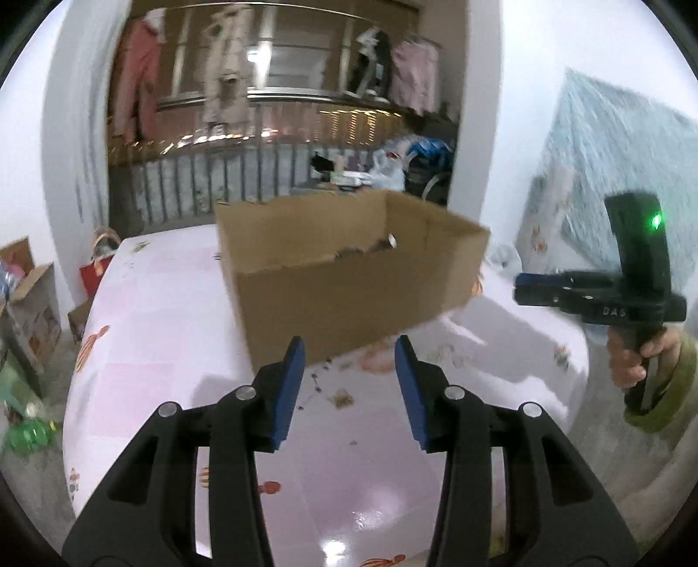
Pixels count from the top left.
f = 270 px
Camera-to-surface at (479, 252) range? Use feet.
about 1.0 feet

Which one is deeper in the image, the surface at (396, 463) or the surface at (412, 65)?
the surface at (412, 65)

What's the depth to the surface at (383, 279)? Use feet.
about 0.8 feet

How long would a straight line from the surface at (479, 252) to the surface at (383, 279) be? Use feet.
about 0.5 feet

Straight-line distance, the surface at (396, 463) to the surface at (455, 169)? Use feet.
about 5.5 feet

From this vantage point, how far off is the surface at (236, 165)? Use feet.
about 6.9 feet

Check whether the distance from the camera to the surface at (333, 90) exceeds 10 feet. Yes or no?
no

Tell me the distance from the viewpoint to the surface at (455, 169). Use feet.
about 4.9 feet

